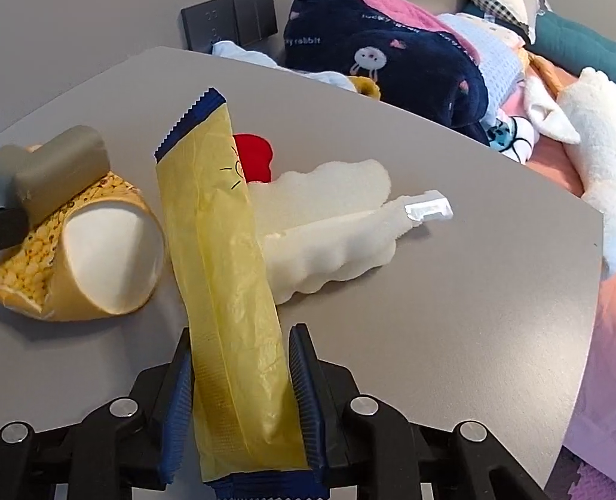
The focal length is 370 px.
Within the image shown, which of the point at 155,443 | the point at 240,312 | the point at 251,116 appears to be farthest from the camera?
the point at 251,116

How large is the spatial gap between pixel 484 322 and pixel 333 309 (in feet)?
0.23

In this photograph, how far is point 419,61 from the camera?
39.8cm

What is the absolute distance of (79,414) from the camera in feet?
0.39

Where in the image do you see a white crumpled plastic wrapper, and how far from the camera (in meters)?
[328,227], 0.144 meters

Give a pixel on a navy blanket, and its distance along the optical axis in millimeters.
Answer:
[394, 54], 407 millimeters

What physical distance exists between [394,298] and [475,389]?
2.19 inches

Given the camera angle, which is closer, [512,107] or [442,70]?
[442,70]

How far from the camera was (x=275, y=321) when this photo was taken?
106 millimetres

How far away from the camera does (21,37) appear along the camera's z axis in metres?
0.24

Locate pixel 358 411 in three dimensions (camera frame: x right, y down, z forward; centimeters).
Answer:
(1.3, 3.7, 7.8)

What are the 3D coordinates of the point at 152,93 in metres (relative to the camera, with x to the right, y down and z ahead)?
(-0.139, -0.146, 0.294)

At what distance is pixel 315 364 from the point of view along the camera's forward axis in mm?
97

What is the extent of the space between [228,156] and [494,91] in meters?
0.70

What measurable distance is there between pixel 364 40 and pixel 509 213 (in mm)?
344

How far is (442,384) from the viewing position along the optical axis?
13.5cm

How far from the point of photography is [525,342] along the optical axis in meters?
0.15

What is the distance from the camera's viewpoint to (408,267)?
172mm

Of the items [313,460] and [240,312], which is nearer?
[313,460]
